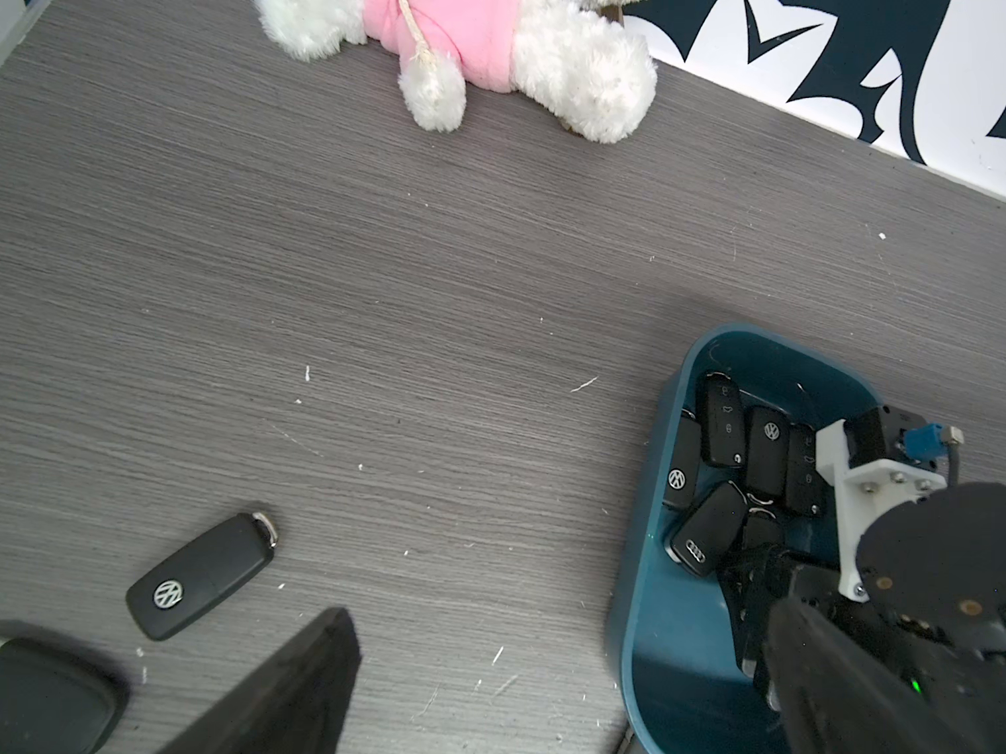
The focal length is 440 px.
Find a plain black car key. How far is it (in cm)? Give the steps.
Location: (226, 555)
Opposite edges: (184, 546), (223, 599)
Span in pixels = √((223 − 184)² + (599 − 546)²) = 66 px
Real span ≈ 3.4 cm
Depth = focal length × real span ÷ span in pixels = 440 × 3.4 ÷ 66 = 22.7 cm
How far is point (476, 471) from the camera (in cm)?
29.8
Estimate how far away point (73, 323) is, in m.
0.267
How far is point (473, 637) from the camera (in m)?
0.271
